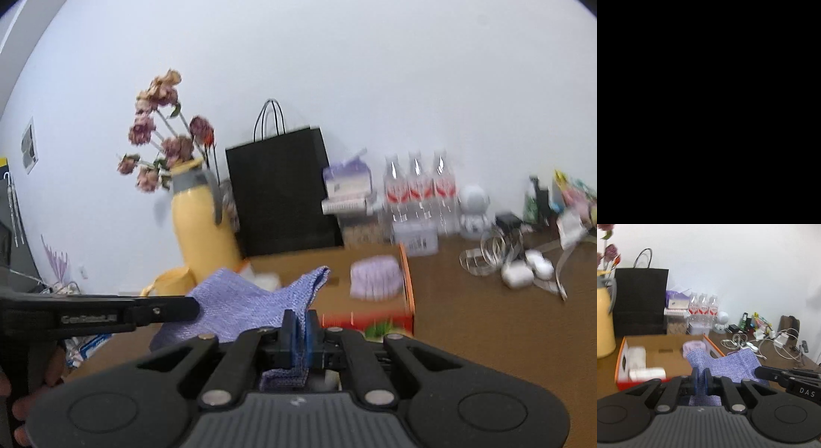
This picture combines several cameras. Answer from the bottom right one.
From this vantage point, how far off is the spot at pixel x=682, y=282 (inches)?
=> around 25.0 inches
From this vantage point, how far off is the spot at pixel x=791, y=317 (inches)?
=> around 46.0 inches
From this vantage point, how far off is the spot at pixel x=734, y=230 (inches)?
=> around 23.2 inches
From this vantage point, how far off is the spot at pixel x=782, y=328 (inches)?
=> around 43.9 inches
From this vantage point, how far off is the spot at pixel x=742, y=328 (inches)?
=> around 35.0 inches
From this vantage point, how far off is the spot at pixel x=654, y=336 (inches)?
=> around 17.6 inches
